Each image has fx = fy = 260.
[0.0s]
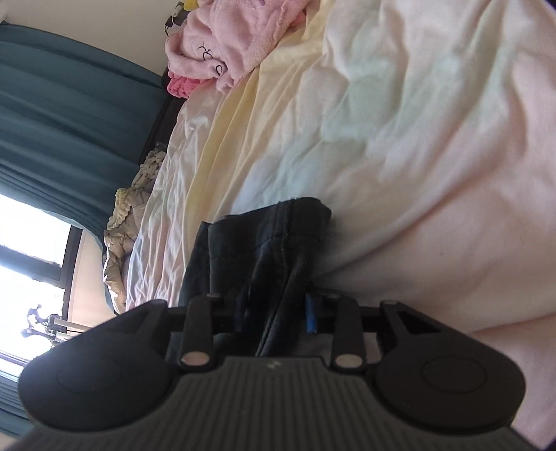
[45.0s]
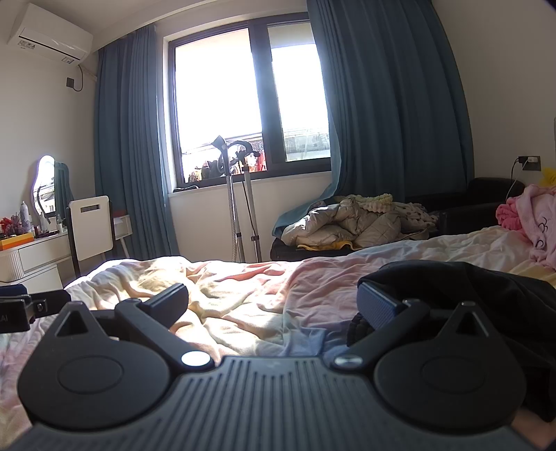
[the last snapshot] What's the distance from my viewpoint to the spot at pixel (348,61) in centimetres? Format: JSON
{"value_cm": 150.5}
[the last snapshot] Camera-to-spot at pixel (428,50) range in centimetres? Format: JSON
{"value_cm": 139.7}
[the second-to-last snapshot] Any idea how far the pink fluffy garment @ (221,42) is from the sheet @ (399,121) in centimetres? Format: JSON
{"value_cm": 37.1}
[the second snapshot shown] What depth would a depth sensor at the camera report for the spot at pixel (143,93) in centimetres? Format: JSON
{"value_cm": 169.7}
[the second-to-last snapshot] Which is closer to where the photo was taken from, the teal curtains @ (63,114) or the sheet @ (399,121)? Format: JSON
{"value": "sheet"}
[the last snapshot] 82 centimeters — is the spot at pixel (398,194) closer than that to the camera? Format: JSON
{"value": false}
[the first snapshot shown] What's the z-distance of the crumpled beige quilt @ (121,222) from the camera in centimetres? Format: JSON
{"value_cm": 108.5}
